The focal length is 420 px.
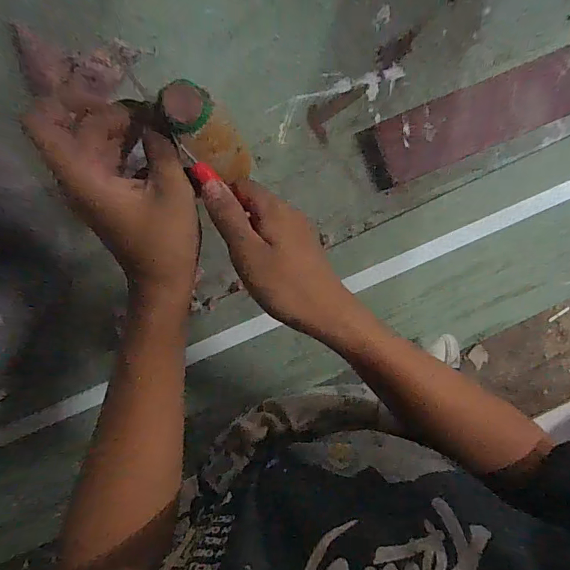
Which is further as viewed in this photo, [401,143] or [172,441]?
[401,143]

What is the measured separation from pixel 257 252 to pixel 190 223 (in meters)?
0.054

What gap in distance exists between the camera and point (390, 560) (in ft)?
0.658

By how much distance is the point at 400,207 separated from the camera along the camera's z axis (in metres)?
0.491

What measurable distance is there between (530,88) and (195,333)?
1.566ft

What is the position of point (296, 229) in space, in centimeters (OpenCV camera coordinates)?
(1.0, -3.8, 29.9)

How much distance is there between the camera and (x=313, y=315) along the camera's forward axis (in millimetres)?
292

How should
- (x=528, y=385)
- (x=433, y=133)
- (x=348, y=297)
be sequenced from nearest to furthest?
(x=348, y=297)
(x=433, y=133)
(x=528, y=385)

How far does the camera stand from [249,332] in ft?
1.643

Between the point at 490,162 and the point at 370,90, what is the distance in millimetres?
163

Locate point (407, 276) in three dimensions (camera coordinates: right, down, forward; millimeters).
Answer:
(150, -9, 491)

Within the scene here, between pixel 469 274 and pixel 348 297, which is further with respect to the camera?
pixel 469 274

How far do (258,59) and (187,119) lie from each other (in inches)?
9.69

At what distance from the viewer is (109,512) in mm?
312

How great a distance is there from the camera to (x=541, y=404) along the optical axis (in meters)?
1.287

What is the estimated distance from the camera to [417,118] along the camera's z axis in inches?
18.69

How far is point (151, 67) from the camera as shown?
0.493 meters

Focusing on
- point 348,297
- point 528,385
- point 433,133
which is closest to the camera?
point 348,297

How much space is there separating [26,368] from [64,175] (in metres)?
0.334

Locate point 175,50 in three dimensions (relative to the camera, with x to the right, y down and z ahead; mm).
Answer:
(-114, -250, 494)

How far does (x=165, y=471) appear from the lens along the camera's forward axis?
1.099 feet

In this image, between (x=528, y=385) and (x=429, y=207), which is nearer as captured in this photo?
(x=429, y=207)

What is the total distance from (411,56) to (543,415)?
1.258m
